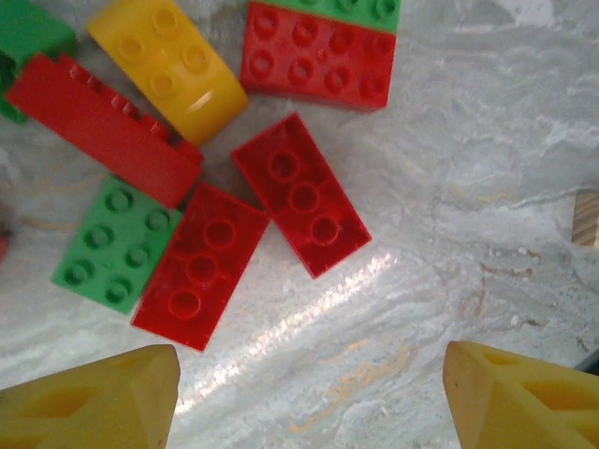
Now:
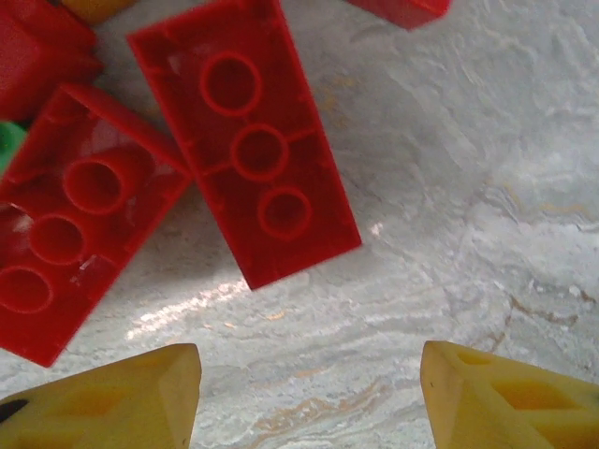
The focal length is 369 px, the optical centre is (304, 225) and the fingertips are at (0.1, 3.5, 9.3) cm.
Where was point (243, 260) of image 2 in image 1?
[306, 260]
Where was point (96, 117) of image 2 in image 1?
[219, 196]
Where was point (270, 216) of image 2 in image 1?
[316, 233]
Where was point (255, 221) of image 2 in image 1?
[309, 237]
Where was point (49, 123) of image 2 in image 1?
[195, 204]
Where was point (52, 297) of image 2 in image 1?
[201, 305]
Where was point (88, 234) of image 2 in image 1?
[218, 263]
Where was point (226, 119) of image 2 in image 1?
[284, 183]
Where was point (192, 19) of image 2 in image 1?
[260, 137]
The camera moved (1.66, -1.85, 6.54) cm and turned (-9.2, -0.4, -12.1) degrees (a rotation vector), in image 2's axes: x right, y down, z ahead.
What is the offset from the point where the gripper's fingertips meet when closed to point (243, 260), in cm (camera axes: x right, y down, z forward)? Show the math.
Match in image 1: (306, 260)
Lens distortion: small
Without the rotation = (306, 260) rotated by (9.2, 0.4, 12.1) degrees = (307, 201)
Parallax in x = 307 - 243 = 64 px
Pixels from centre = 307 - 304 = 3 px
Depth = (focal length × move right - pixels from centre × move ahead) / parallax = (369 × 1.66 - 3 × 6.54) / 64 = (612.54 - 19.62) / 64 = 592.92 / 64 = 9.3 cm
Right of the camera = (x - centre x) × depth / focal length = (243 - 304) × 9.3 / 369 = -1.5 cm
Down from the camera = (y - centre y) × depth / focal length = (260 - 225) × 9.3 / 369 = 0.9 cm
Offset = (right, down, depth) - fingertips = (-1.5, 0.9, 9.3) - (0.1, 3.5, 9.3) = (-1.6, -2.6, 0.0) cm
Would the fingertips close on that exact spot? no
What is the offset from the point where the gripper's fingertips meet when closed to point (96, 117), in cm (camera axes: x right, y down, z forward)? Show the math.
Match in image 1: (219, 196)
Lens distortion: small
Without the rotation = (219, 196) rotated by (9.2, 0.4, 12.1) degrees = (234, 118)
Parallax in x = 234 - 96 = 138 px
Pixels from centre = 234 - 304 = -70 px
Depth = (focal length × move right - pixels from centre × move ahead) / parallax = (369 × 1.66 - (-70) × 6.54) / 138 = (612.54 - (-457.8)) / 138 = 1070.34 / 138 = 7.8 cm
Right of the camera = (x - centre x) × depth / focal length = (96 - 304) × 7.8 / 369 = -4.4 cm
Down from the camera = (y - centre y) × depth / focal length = (117 - 225) × 7.8 / 369 = -2.3 cm
Offset = (right, down, depth) - fingertips = (-4.4, -2.3, 7.8) - (0.1, 3.5, 9.3) = (-4.5, -5.8, -1.5) cm
Would the fingertips close on that exact spot? no
